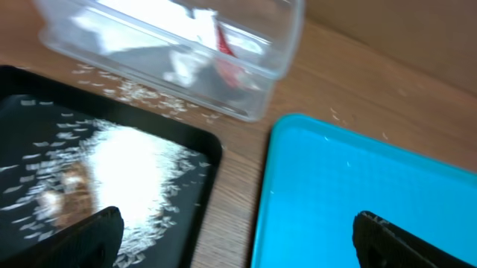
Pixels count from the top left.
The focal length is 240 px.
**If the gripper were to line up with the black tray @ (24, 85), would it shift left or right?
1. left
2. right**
1.

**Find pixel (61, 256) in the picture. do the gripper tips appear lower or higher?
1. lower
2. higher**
2.

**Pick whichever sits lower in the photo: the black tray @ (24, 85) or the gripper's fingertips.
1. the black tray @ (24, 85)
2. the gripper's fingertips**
2.

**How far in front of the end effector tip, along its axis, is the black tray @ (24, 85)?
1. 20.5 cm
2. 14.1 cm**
1.

